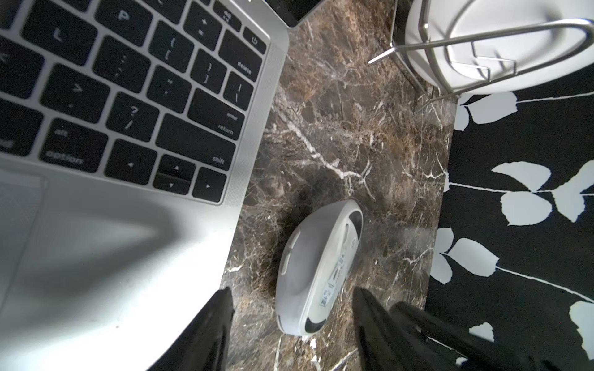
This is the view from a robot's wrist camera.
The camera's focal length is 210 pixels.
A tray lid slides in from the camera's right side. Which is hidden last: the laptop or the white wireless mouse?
the laptop
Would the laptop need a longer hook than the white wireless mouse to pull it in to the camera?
no
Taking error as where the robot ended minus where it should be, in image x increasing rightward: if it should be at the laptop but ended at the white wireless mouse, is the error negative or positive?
positive
